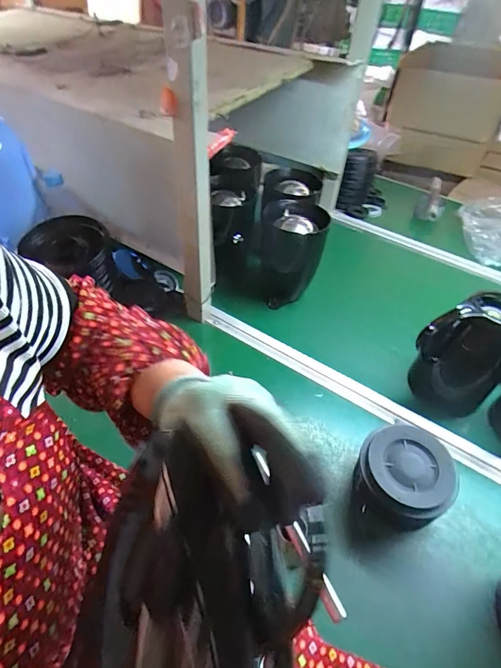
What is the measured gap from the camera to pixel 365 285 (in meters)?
1.042

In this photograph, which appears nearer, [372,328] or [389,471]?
[389,471]

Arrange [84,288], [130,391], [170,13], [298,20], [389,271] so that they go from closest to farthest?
[130,391], [84,288], [170,13], [389,271], [298,20]

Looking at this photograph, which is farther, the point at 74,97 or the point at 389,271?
the point at 389,271

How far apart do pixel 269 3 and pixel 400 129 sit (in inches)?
26.80

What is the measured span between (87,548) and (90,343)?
19.8 cm

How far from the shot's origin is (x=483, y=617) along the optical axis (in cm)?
46.6

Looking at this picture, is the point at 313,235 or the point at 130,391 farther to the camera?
the point at 313,235

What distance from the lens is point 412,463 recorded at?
506 millimetres

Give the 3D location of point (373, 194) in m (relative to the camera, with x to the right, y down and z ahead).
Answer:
(0.369, -0.419, 1.150)

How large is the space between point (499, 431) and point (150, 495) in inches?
23.25

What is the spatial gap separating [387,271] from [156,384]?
32.78 inches

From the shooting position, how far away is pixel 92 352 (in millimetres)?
356

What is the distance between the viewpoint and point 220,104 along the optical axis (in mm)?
675

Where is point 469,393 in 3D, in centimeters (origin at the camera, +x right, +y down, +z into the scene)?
(38.2, 10.4, 66.9)

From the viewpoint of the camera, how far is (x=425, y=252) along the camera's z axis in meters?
0.995

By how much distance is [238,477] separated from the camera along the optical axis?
8.50 inches

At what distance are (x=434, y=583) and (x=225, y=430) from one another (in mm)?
448

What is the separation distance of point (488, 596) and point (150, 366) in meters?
0.506

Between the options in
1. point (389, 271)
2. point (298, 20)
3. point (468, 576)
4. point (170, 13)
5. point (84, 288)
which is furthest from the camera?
point (298, 20)

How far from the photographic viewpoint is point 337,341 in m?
1.035

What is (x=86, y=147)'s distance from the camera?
2.241ft

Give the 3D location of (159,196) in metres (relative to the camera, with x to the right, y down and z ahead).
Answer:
(-0.154, -0.231, 0.645)
